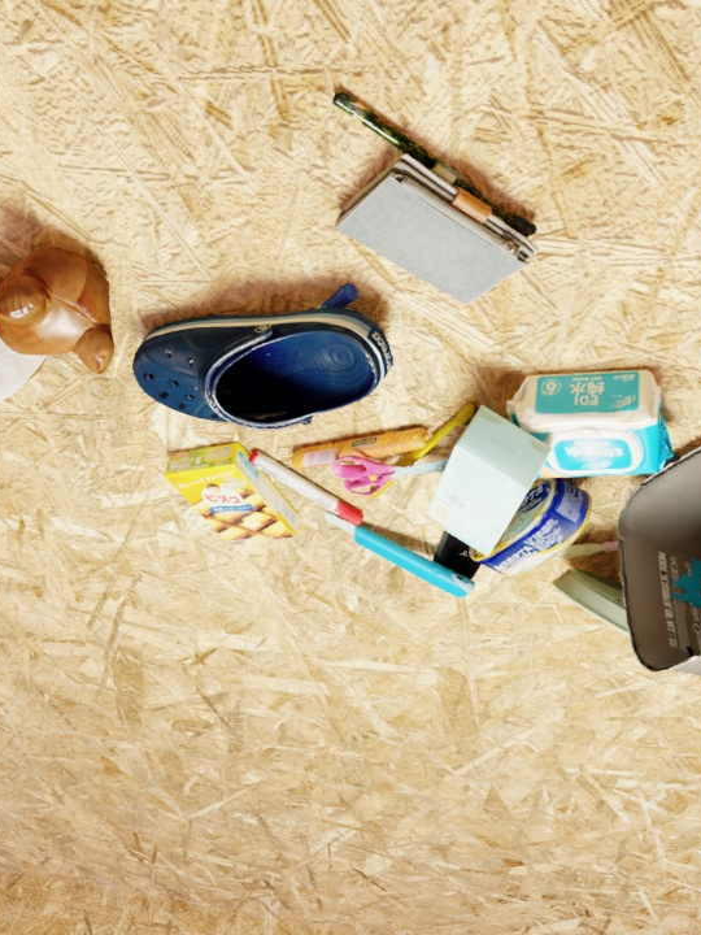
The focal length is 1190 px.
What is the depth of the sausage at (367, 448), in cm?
117.9
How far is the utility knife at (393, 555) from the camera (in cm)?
131.0
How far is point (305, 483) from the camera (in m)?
1.248
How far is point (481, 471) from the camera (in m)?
1.073
